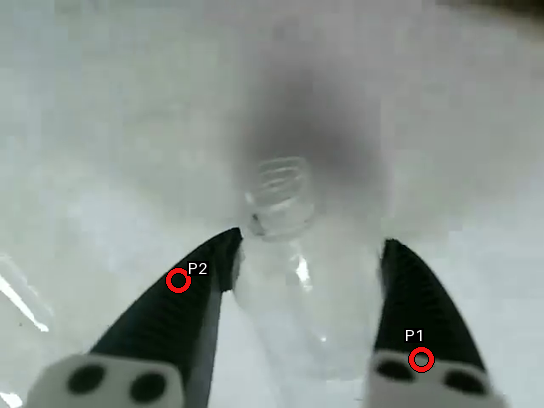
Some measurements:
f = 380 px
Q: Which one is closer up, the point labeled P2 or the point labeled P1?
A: the point labeled P1
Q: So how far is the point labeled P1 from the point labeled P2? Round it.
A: 7cm
